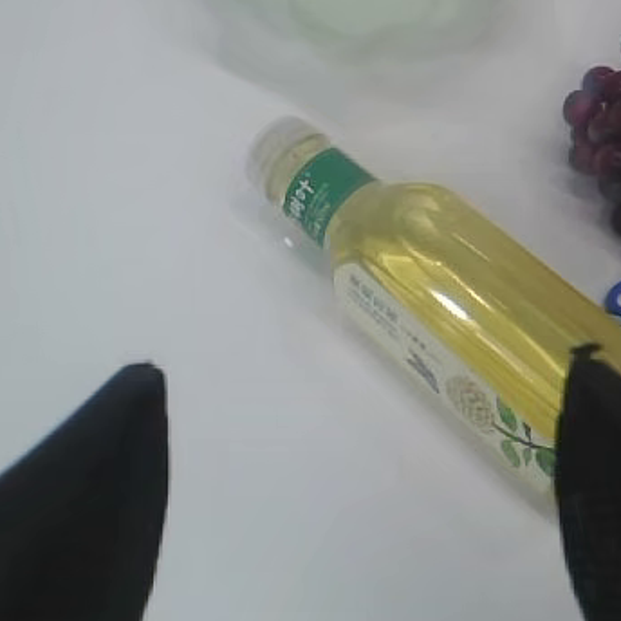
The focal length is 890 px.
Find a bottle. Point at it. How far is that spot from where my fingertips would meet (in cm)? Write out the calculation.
Where the fingertips would meet: at (362, 424), depth ≈ 12.0 cm
Bottle: at (450, 296), depth ≈ 34.7 cm
Forward = object depth − fingertip depth = 34.7 − 12.0 = 22.7 cm
Right of the fingertips ≈ 3.9 cm
Down from the fingertips ≈ 1.0 cm
Total distance = √(forward² + right² + down²) = √(22.7² + 3.9² + 1.0²) = 23.1 cm
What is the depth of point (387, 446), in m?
0.367
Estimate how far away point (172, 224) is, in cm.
43.6
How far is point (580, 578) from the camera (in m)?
0.110
